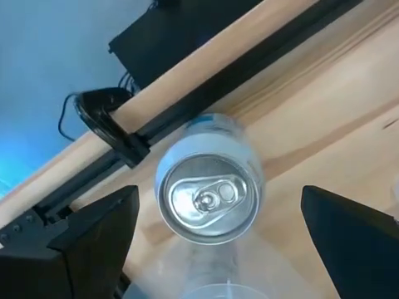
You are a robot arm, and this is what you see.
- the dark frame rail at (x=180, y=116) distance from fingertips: 13.7 centimeters.
